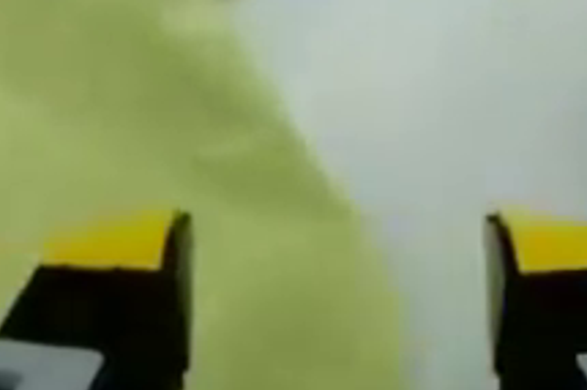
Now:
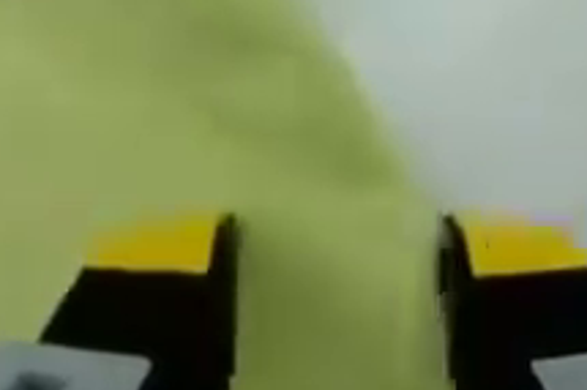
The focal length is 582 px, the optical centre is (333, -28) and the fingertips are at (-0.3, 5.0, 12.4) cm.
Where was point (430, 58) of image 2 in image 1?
[361, 121]
